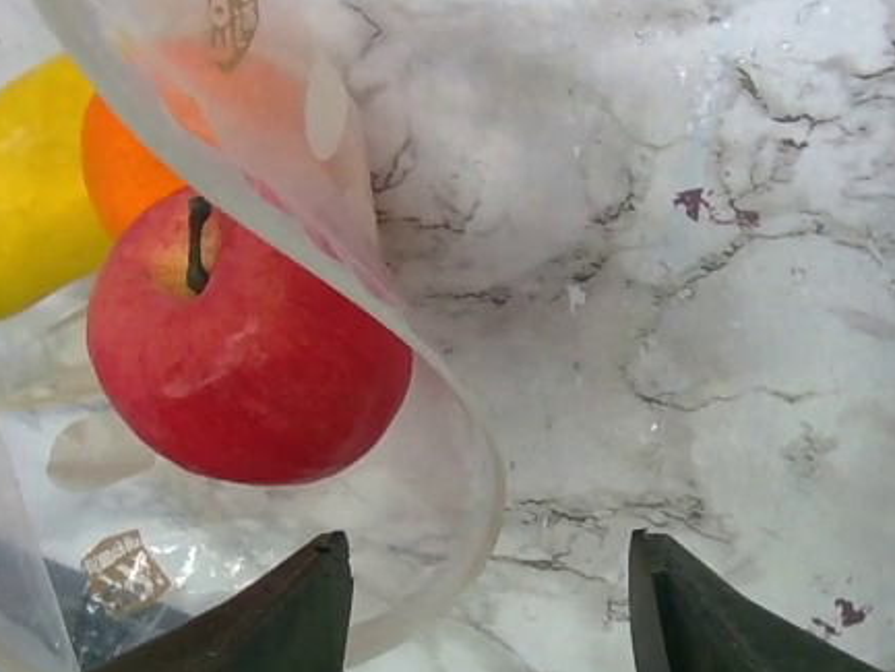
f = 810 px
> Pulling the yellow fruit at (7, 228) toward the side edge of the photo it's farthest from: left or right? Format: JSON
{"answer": "right"}
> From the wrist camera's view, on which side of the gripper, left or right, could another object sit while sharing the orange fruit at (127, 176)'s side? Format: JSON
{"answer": "left"}
